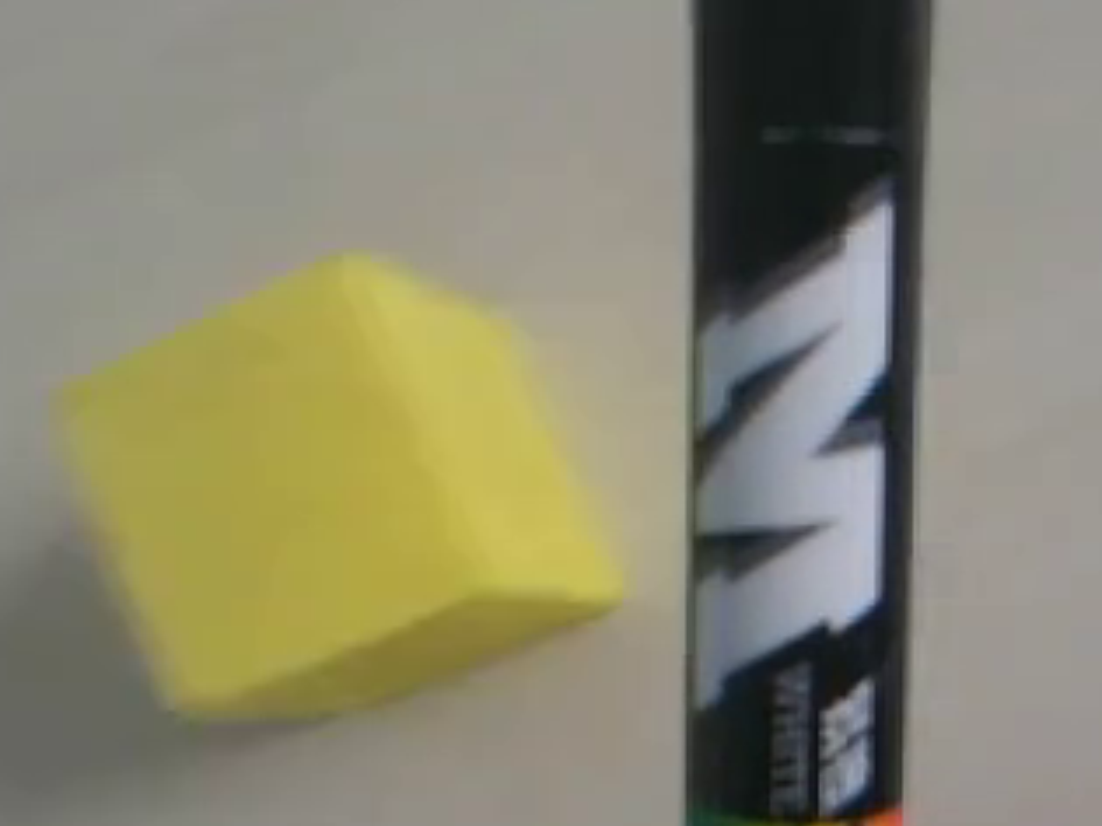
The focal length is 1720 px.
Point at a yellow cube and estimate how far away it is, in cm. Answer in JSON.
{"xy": [337, 502], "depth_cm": 27.5}
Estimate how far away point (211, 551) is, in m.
0.280
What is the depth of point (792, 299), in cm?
9.3
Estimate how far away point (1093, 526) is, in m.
0.302
